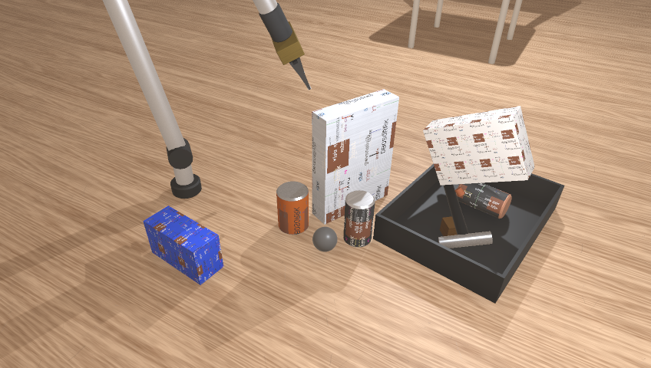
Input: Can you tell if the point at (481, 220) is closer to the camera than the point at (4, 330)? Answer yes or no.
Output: no
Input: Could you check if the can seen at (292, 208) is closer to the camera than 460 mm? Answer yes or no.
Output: no
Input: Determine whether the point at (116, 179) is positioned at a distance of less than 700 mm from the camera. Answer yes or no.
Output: no
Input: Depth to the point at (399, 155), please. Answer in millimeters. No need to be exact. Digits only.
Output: 1374
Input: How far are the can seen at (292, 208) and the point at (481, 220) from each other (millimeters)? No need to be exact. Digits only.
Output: 476
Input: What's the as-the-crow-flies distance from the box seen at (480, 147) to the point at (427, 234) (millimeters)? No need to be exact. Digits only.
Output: 238
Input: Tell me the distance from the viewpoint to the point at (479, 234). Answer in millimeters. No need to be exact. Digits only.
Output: 971
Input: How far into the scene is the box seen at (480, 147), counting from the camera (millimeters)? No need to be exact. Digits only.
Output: 1046
